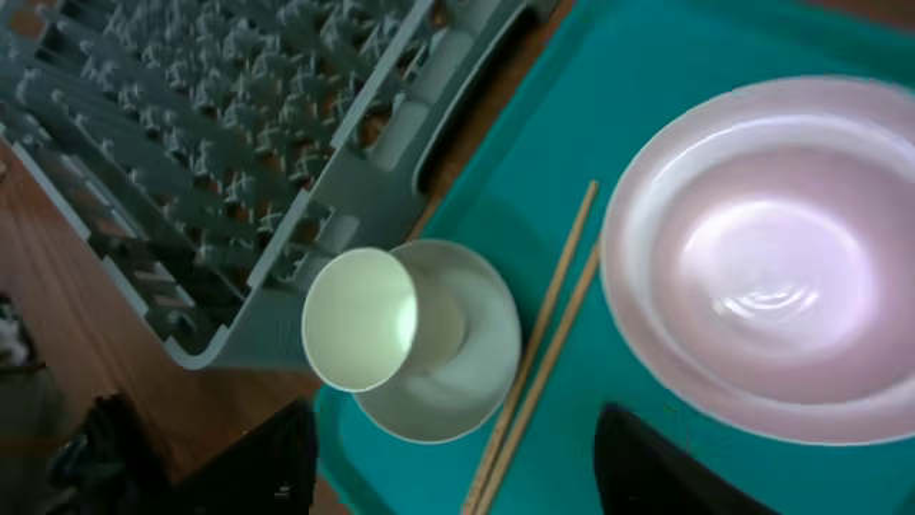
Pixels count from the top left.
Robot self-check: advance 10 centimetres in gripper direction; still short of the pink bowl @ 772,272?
yes

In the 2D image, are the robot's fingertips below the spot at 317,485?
No.

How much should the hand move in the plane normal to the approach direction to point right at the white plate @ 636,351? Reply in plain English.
The alignment correction needed for the white plate @ 636,351 in the gripper's own frame is 9.8 centimetres right and 8.0 centimetres down.

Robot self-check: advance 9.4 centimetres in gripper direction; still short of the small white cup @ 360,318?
yes

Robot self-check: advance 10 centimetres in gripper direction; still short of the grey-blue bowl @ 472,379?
yes

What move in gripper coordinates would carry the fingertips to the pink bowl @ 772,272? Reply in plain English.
Measured from the fingertips in the end effector's frame, the pink bowl @ 772,272 lies 16.9 centimetres right, 3.9 centimetres down and 14.9 centimetres forward.

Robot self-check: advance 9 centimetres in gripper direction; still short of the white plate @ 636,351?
yes

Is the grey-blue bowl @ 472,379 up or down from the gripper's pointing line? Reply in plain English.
In the gripper's own frame, pointing straight at the grey-blue bowl @ 472,379 requires the gripper to move down.

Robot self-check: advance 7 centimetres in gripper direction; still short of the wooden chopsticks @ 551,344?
yes

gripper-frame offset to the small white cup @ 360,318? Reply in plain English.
The fingertips will meet the small white cup @ 360,318 after a gripper-frame move of 5.1 centimetres left, 6.5 centimetres down and 14.3 centimetres forward.

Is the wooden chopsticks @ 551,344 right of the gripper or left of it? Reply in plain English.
To line up with the wooden chopsticks @ 551,344, the gripper must shift right.

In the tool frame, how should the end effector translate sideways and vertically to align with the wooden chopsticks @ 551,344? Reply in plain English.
To center the wooden chopsticks @ 551,344 on the tool axis, the gripper moves 6.0 centimetres right and 9.9 centimetres down.

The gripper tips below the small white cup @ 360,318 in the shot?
Yes.

